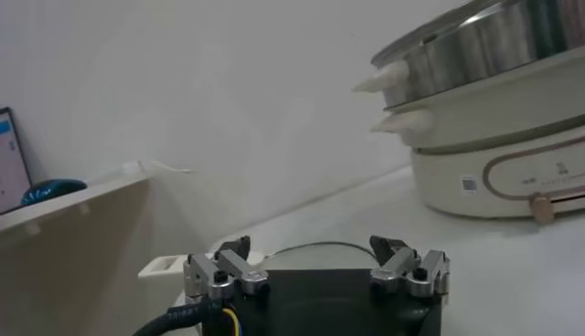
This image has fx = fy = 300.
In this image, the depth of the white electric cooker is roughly 0.287 m.
